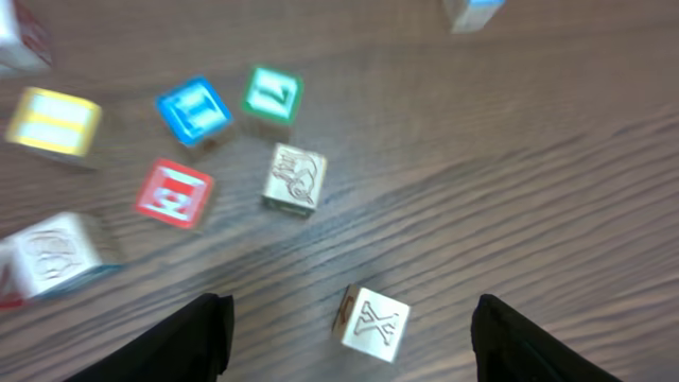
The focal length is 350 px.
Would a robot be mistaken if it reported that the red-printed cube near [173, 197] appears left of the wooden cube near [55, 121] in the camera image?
Yes
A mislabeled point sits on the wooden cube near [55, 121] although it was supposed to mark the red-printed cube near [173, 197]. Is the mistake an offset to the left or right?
Left
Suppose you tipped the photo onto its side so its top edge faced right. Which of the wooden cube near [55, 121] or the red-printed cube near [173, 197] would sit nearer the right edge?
The wooden cube
